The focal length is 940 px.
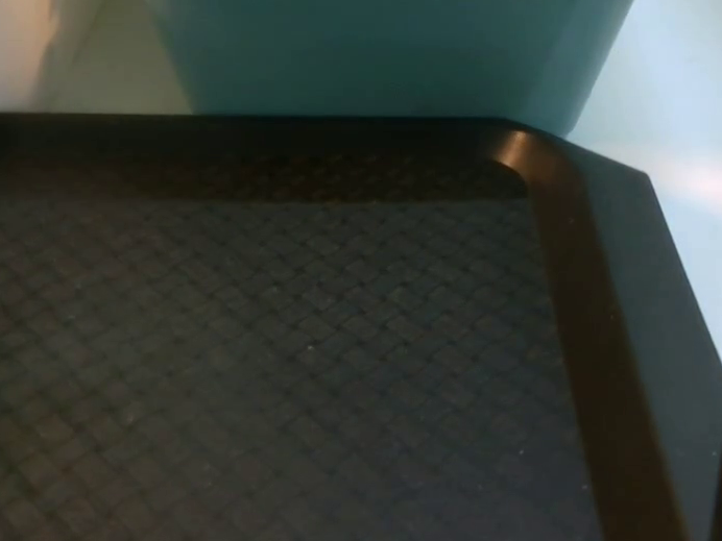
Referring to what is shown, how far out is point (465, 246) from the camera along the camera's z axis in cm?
34.2

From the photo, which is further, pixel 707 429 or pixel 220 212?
pixel 220 212

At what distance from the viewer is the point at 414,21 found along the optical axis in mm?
356

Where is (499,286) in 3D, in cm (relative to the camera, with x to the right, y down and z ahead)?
(4.8, 0.5, 32.7)

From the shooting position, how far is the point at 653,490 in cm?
24.2

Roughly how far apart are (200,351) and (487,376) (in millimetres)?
91

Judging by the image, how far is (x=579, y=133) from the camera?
1.338 ft

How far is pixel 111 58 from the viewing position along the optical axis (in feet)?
1.459

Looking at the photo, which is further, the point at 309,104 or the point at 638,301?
the point at 309,104

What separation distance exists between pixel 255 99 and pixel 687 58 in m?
0.216

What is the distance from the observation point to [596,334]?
0.957 ft

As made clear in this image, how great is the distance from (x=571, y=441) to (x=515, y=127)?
151mm

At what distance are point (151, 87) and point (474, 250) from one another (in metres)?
0.176

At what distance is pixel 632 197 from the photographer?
1.088 feet

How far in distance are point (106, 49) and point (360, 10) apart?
0.155 metres

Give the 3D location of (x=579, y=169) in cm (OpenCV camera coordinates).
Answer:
(8.1, -3.8, 34.6)

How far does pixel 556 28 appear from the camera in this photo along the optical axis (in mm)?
358

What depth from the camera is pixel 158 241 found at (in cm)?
34.5

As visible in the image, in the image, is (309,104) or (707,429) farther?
(309,104)

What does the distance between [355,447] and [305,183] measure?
12.9 centimetres

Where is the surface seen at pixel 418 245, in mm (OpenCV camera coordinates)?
(21, -9, 343)
